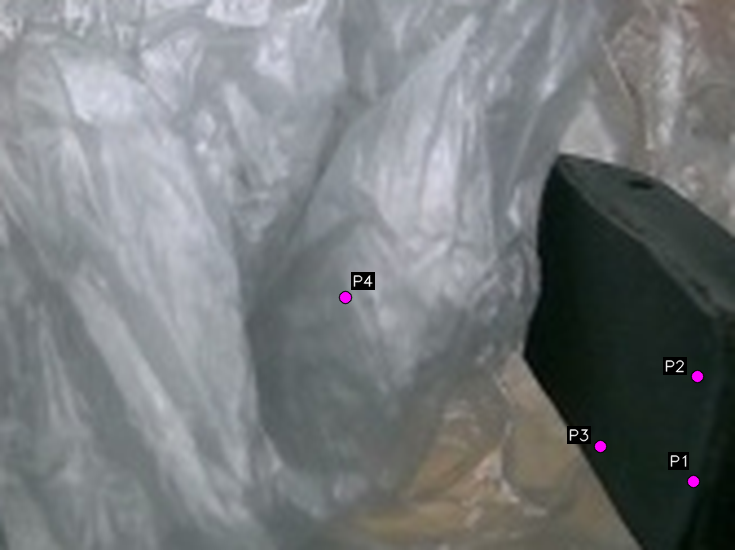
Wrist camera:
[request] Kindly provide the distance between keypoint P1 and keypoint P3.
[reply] Roughly 1.4 cm.
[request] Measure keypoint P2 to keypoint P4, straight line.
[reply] I get 2.9 cm.
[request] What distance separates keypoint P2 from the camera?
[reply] About 8.4 cm from the camera.
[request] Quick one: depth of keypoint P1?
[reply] Roughly 8.6 cm.
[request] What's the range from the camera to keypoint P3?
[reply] Estimated at 10.0 cm.
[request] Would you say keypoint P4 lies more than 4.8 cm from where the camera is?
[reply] yes
